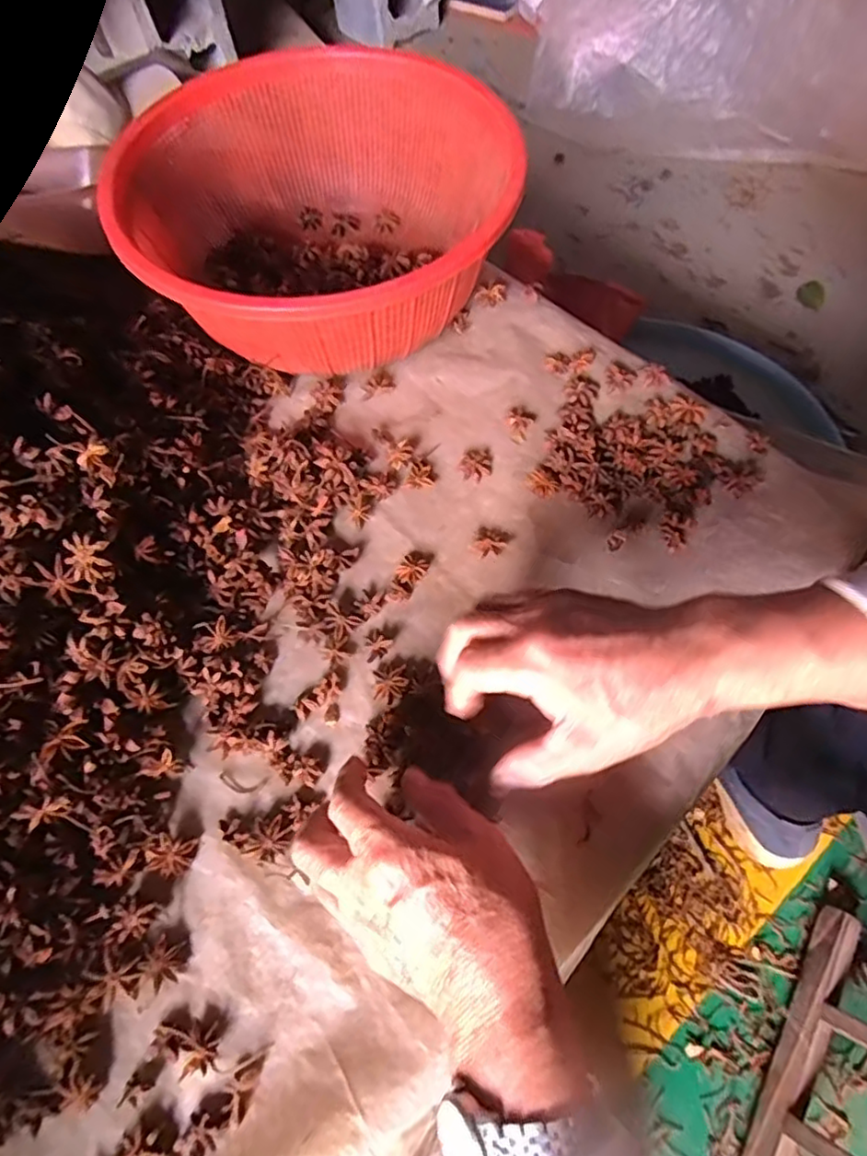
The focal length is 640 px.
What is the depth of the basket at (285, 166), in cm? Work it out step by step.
Opposite edges: (95, 190), (524, 190)
Actual span ≈ 38.3 cm
Span in the image = 524 − 95 = 429 px
Depth = focal length × actual span / span in the image = 640 × 38.3 / 429 = 57.1 cm
